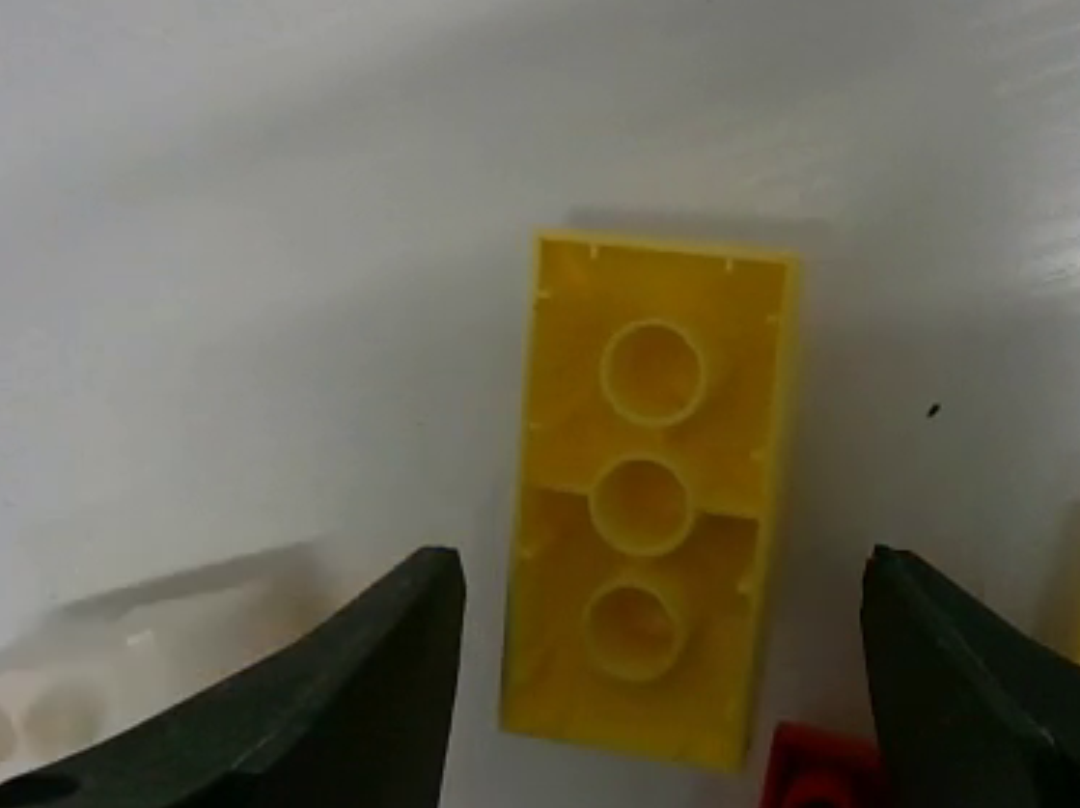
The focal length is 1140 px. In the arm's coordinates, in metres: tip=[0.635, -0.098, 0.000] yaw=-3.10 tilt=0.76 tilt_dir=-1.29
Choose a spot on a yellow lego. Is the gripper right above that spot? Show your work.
Yellow lego: pixel (664, 346)
Going straight down, the gripper lands at: (659, 570)
Offset right in the image ≈ 0.002 m
Offset up in the image ≈ 0.030 m
Image right, in the arm's axes = (cos(yaw), sin(yaw)) = (cos(-3.10), sin(-3.10)) = (-0.999, -0.042)
Image up, in the arm's axes = (-sin(yaw), cos(yaw)) = (0.042, -0.999)
Move = offset right × image right + offset up × image up = 0.002 × (-0.999, -0.042) + 0.030 × (0.042, -0.999) = (-0.001, -0.030) m
New position = tip + move = (0.635, -0.098) + (-0.001, -0.030) = (0.634, -0.128) m
Length of the move = √((-0.001)² + (-0.030)²) = 0.030 m
Lined up (within 0.02 m)? 0.030 ≥ 0.02, so no
